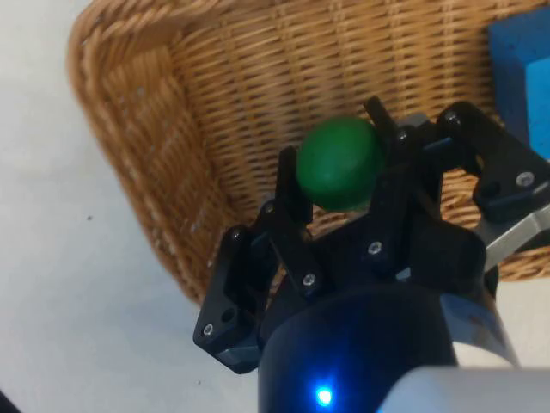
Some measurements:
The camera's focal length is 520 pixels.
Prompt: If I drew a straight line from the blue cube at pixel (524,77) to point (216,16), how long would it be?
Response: The estimated distance from point (216,16) to the blue cube at pixel (524,77) is 5.6 inches.

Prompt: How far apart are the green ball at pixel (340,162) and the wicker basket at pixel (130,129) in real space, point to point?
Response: The vector from the green ball at pixel (340,162) to the wicker basket at pixel (130,129) has a length of 4.2 inches.

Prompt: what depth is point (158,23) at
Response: Relative to the camera, point (158,23) sits at a depth of 8.5 inches.

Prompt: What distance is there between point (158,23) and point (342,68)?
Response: The actual distance between point (158,23) and point (342,68) is close to 3.9 inches.

